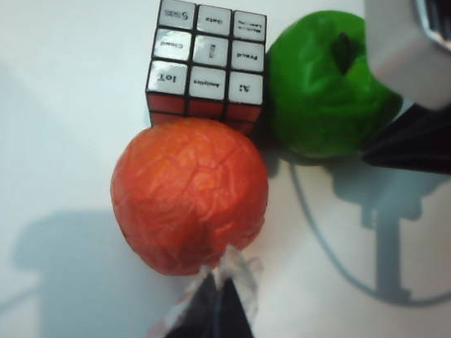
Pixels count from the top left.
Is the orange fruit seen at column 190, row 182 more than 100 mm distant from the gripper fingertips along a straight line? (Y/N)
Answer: N
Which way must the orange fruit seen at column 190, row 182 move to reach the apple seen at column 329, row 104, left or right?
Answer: right
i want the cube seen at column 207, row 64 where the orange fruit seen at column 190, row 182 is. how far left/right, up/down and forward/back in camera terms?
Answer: left: 2 mm, down: 54 mm, back: 36 mm
